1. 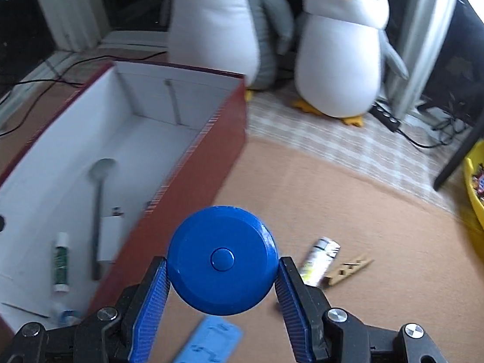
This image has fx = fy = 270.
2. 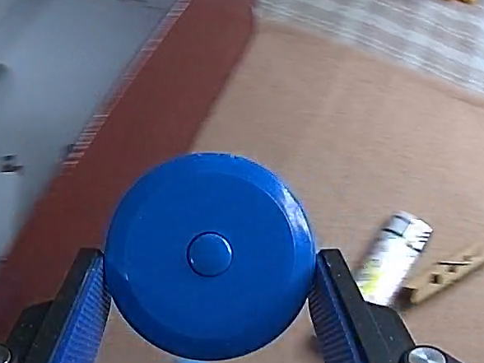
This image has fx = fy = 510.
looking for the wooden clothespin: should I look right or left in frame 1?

right

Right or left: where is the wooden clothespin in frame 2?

right

